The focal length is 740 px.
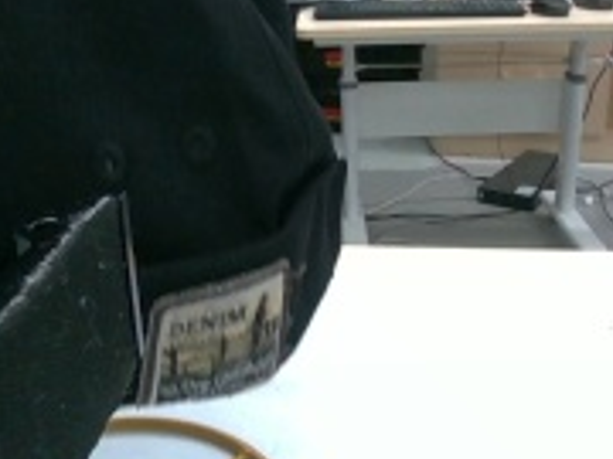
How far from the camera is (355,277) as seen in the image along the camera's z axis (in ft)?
1.599

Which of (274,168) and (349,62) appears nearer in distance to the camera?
(274,168)

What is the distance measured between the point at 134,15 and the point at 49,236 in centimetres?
7.9

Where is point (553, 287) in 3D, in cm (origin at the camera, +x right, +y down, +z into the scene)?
(15.7, 3.7, 46.1)

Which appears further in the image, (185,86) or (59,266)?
(185,86)

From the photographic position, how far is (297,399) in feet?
1.210

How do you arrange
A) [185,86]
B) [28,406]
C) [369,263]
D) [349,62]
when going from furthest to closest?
[349,62], [369,263], [185,86], [28,406]

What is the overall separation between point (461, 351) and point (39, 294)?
348 mm

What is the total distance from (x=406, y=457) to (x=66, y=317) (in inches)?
10.66

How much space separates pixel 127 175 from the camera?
5.75 inches

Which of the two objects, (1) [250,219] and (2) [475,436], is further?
(2) [475,436]

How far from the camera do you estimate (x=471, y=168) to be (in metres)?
2.664

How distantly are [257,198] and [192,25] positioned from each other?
0.039 m

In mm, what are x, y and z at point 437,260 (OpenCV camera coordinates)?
(90, 21, 504)

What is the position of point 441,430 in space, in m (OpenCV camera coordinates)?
(0.063, 0.093, 0.342)

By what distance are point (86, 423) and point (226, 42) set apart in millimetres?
94

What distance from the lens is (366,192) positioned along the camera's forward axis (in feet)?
8.222

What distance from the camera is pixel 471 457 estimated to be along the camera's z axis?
324 millimetres

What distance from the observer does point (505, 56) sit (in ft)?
8.153

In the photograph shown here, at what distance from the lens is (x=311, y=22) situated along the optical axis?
4.957ft

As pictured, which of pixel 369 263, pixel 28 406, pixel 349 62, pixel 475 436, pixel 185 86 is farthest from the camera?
pixel 349 62

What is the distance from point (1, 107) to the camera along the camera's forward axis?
13.9 centimetres

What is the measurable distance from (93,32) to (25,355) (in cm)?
9.0
